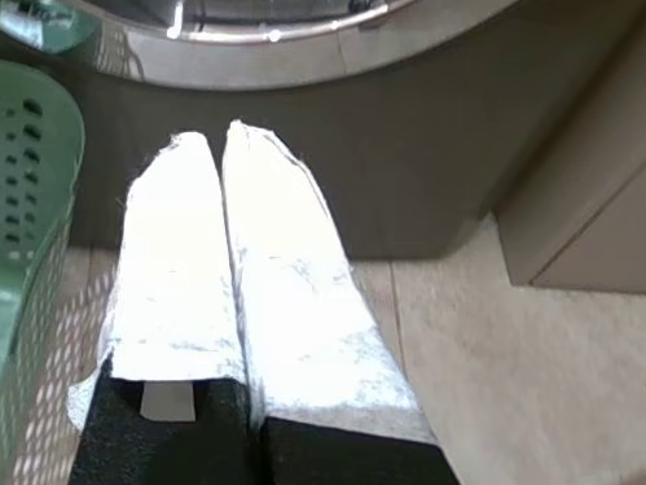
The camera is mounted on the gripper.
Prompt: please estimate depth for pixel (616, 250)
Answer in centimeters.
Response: 90

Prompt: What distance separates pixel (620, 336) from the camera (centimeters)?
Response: 97

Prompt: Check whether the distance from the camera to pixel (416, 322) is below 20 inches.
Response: no

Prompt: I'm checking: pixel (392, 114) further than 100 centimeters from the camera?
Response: no

